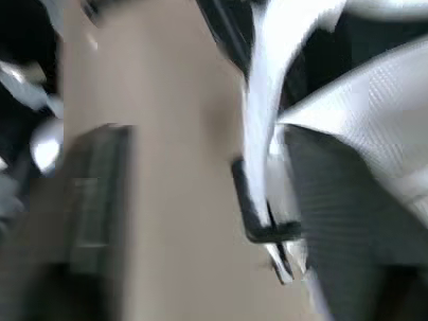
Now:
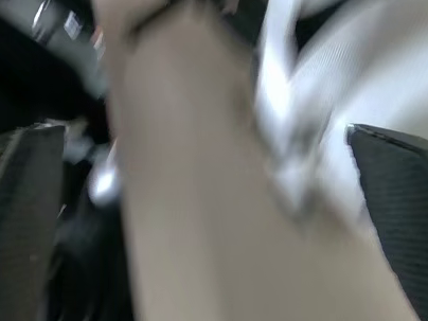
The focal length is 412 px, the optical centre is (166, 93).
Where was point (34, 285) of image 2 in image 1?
on the gripper
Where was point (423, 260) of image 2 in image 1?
on the gripper
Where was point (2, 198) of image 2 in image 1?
on the gripper
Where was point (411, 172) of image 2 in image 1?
on the gripper
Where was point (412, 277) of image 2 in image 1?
on the gripper
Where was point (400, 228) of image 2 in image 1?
on the gripper
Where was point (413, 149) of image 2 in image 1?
on the gripper
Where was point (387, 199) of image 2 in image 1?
on the gripper
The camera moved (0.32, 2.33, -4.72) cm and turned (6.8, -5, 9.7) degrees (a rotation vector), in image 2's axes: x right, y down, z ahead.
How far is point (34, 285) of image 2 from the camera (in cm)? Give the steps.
In image 1: it moves with the camera, so can't triangulate
Depth ≈ 7.1 cm
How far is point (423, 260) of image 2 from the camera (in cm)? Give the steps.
In image 1: it moves with the camera, so can't triangulate
Depth ≈ 7.2 cm
